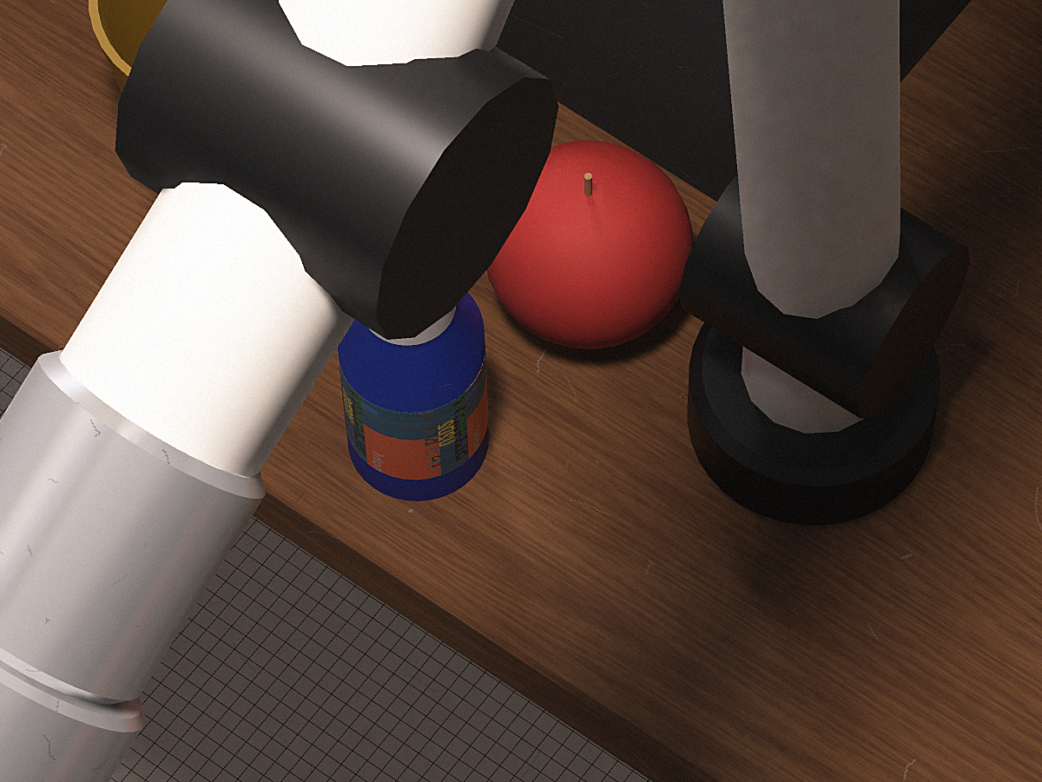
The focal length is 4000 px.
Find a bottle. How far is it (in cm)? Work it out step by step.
Location: (418, 405)
Edge pixels: (344, 407), (486, 392)
Apparent size = sqrt((486 - 344)**2 + (407 - 392)**2) = 143 px
Physical size ~ 4.6 cm
Distance = focal length * physical size / apparent size = 4000 * 4.6 / 143 = 128.7 cm
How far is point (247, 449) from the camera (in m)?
0.819
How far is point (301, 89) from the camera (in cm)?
79.3
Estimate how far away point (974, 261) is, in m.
1.354
